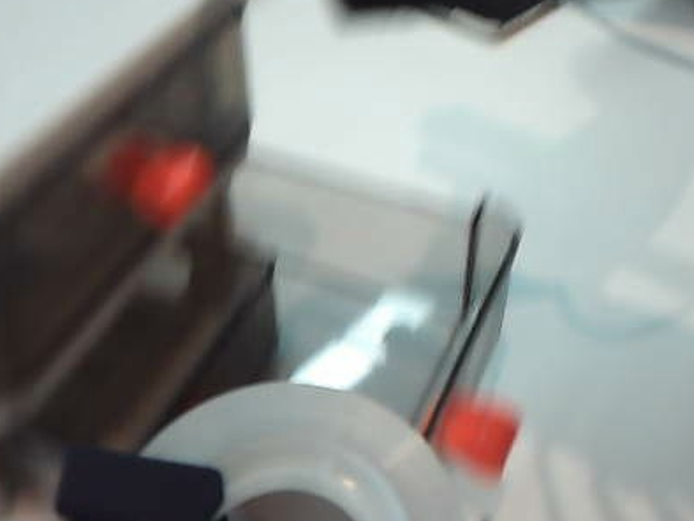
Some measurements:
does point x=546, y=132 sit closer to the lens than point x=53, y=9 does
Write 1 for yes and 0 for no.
0
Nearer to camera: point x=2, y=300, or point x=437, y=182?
point x=2, y=300
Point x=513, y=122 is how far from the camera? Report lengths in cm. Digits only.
45.3
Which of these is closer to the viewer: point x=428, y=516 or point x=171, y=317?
point x=428, y=516
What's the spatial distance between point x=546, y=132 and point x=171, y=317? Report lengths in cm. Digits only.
27.1
